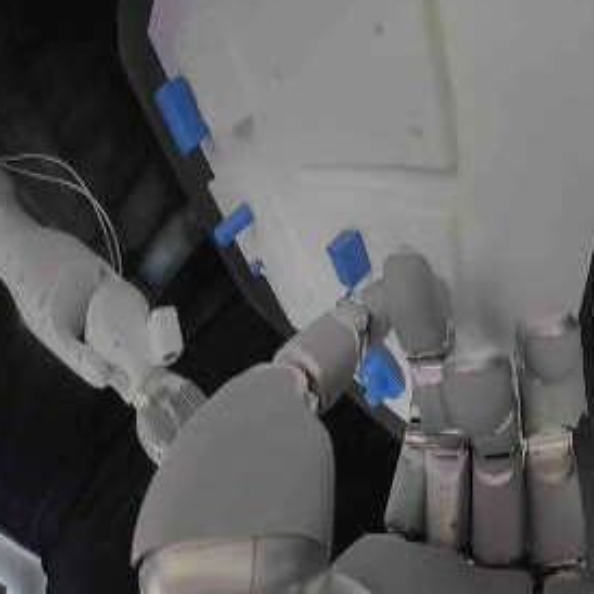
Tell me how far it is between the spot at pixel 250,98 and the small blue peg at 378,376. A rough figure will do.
Approximately 19 centimetres.
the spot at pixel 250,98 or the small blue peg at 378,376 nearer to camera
The spot at pixel 250,98.
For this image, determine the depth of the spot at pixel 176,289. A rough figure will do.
Approximately 136 centimetres.
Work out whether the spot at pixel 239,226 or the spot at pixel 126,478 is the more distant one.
The spot at pixel 126,478.
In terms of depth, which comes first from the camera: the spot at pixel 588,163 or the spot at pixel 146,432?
The spot at pixel 588,163.
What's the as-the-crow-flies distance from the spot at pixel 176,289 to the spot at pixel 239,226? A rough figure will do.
Approximately 120 centimetres.
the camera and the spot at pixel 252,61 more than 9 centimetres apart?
Yes.
